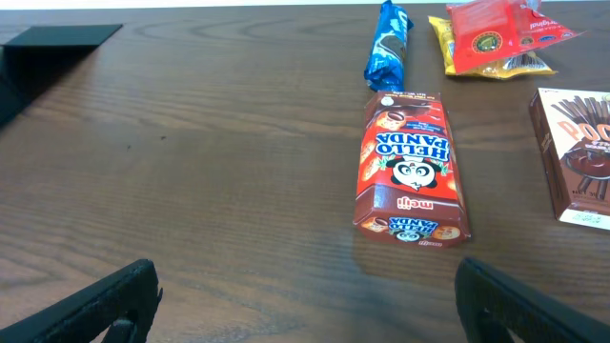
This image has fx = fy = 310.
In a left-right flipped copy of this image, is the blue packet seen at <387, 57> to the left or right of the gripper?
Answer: left
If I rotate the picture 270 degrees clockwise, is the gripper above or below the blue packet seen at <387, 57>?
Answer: below
